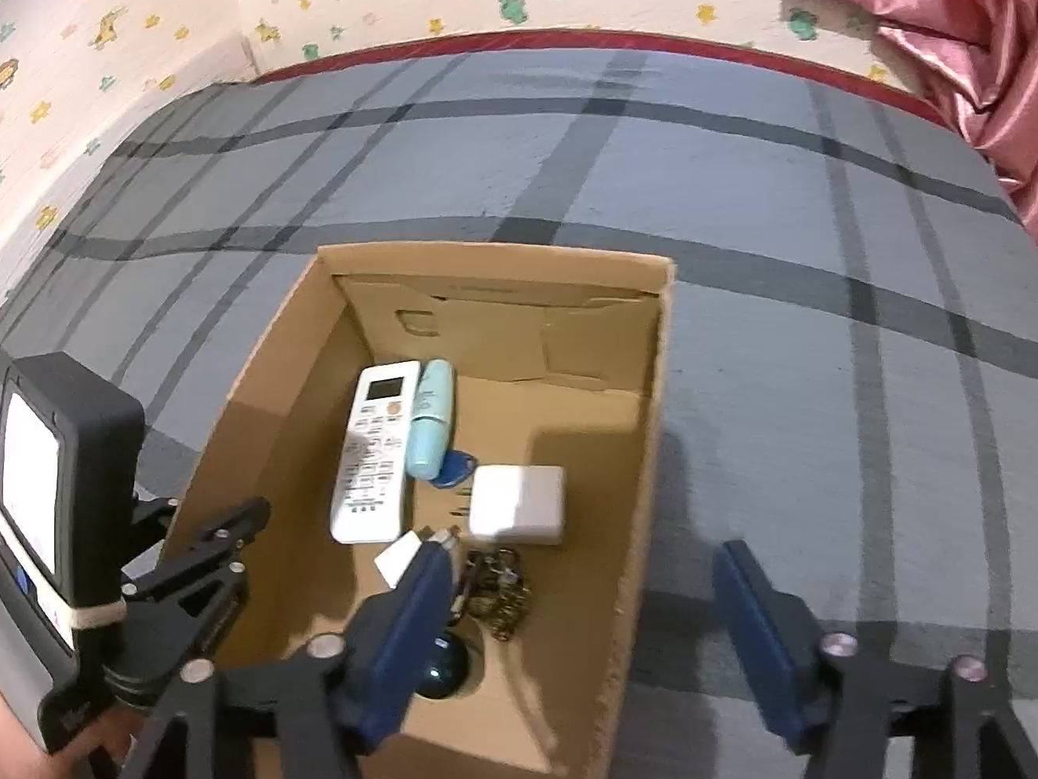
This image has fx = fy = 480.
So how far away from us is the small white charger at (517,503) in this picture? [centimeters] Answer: 25.7 centimeters.
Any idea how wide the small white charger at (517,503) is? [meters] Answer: 0.051 meters.
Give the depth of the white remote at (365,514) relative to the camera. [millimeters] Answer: 258 millimeters.
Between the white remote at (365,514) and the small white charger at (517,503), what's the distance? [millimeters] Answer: 92 millimeters.
